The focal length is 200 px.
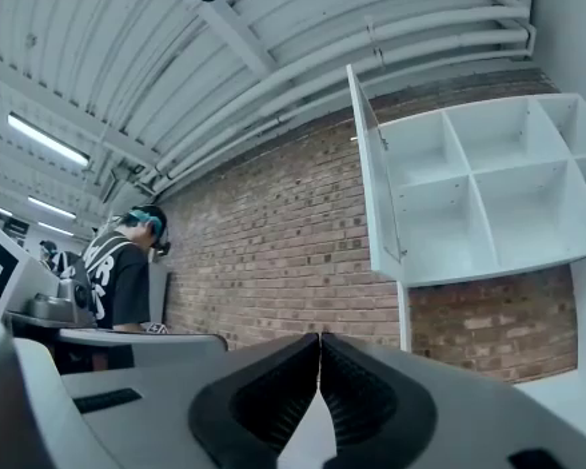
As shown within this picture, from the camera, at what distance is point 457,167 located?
0.60 m

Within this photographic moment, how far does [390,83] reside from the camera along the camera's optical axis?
1.10 meters

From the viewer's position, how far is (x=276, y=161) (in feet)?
5.01

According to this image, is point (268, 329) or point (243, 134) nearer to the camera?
point (268, 329)

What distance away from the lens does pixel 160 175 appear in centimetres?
225.7

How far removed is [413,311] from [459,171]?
60.4cm

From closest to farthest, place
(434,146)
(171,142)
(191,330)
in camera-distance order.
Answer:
(434,146) < (191,330) < (171,142)

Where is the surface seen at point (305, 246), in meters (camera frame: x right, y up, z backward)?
(0.067, -0.069, -1.146)

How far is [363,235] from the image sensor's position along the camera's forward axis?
3.169 feet

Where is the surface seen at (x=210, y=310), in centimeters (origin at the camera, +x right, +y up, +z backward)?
(-63.9, -57.5, -146.5)

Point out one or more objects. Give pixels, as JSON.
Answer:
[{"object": "cabinet door", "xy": [375, 173]}, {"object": "ceiling", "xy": [294, 7]}]

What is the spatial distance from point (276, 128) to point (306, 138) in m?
0.37

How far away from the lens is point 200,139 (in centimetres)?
187.1

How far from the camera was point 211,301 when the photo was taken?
148.0cm

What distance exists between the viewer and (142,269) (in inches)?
27.59

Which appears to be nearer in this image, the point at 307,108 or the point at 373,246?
the point at 373,246

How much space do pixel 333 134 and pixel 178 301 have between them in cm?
195.0

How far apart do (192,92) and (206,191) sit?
96.7 centimetres
